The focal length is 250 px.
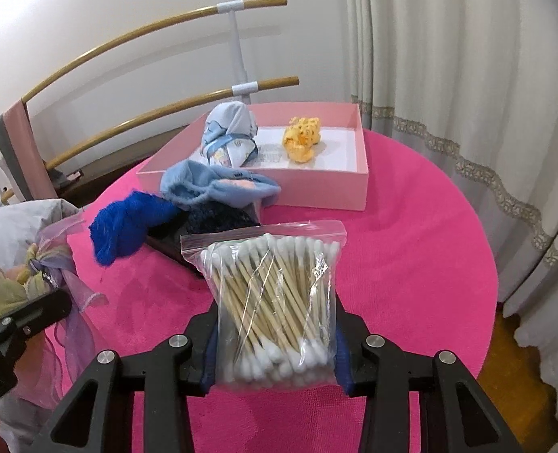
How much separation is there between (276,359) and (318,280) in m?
0.04

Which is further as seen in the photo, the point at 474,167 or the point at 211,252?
the point at 474,167

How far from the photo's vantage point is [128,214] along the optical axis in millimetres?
197

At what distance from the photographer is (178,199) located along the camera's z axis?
210mm

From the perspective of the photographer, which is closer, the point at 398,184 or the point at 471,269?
the point at 471,269

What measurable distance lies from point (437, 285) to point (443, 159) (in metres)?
1.09

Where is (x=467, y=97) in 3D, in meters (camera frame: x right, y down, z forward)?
(0.757, -0.525, 0.684)

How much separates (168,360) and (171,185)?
0.573 feet

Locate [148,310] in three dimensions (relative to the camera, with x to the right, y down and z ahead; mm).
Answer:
(-116, 74, 191)

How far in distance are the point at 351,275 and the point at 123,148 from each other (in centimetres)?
166.1

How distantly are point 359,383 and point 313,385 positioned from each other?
29 millimetres

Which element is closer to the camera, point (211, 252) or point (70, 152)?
point (211, 252)

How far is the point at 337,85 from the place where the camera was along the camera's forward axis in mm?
1511

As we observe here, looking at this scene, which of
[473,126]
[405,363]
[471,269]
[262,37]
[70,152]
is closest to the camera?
[405,363]

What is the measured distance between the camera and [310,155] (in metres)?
0.33

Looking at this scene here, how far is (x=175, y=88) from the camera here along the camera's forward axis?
123.9 cm

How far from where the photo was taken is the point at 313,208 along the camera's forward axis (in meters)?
0.26

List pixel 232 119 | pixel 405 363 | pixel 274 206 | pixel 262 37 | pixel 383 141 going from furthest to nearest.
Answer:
pixel 262 37, pixel 383 141, pixel 232 119, pixel 274 206, pixel 405 363

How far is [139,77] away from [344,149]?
1.42m

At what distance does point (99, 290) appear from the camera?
0.687 feet

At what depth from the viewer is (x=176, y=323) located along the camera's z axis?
181mm

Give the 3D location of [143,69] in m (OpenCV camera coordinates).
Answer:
(-0.787, -0.932, 1.086)

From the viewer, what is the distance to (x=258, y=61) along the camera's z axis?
4.195 feet
